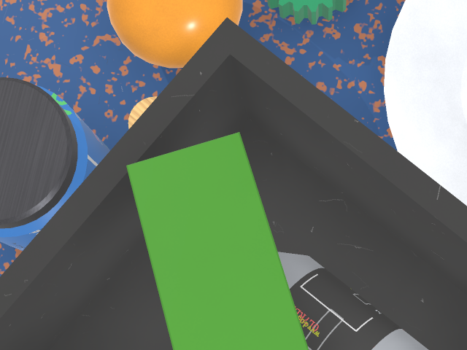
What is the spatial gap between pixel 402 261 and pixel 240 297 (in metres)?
0.172

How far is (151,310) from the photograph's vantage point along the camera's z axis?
21.85 inches

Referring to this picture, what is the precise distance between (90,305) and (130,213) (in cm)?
8.2

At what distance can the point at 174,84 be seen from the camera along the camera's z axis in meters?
0.456

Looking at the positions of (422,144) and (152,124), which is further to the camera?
(422,144)

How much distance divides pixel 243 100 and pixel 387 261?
116 millimetres

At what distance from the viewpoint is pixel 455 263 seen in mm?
490

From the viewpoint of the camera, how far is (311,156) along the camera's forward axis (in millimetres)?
528

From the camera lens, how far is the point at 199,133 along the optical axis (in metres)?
0.507

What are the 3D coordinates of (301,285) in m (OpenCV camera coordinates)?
(0.031, 0.050, 0.469)

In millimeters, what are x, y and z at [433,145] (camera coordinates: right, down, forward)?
(107, -16, 549)

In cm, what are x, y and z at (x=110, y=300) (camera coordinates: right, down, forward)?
(-6.7, 6.8, 55.8)

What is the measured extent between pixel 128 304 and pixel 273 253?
17.0cm

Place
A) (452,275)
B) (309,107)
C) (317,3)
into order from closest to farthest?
1. (309,107)
2. (452,275)
3. (317,3)

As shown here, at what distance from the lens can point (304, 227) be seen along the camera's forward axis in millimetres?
557

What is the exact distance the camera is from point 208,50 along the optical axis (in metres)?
0.458

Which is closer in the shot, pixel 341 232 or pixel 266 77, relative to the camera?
pixel 266 77

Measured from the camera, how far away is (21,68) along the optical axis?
1.941 feet

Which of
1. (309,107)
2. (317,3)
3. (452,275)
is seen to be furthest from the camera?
(317,3)

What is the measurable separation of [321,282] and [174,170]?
0.093 m

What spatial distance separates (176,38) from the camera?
0.528m

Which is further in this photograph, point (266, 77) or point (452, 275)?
point (452, 275)

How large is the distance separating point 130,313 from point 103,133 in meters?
0.103
